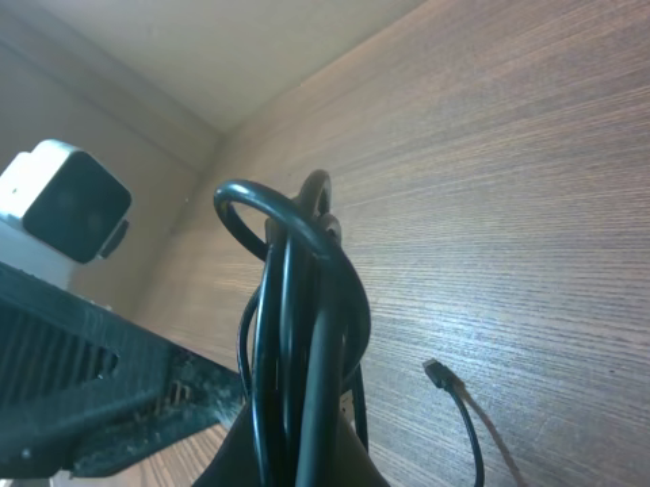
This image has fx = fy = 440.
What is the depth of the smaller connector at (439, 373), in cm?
26.2
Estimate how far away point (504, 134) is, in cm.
30.6
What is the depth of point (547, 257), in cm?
23.6
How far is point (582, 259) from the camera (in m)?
0.221
